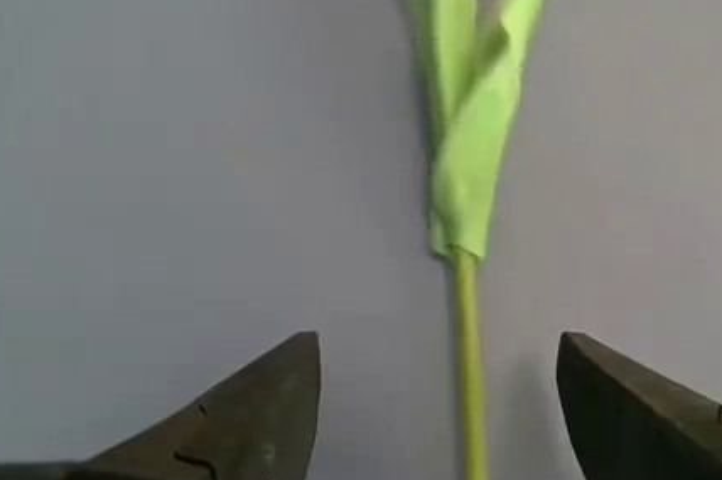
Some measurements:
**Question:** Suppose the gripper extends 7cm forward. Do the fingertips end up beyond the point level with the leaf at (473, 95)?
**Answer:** Yes.

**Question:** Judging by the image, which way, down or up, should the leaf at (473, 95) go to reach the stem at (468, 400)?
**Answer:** Down.

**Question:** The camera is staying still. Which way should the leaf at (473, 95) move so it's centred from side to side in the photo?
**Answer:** Left.

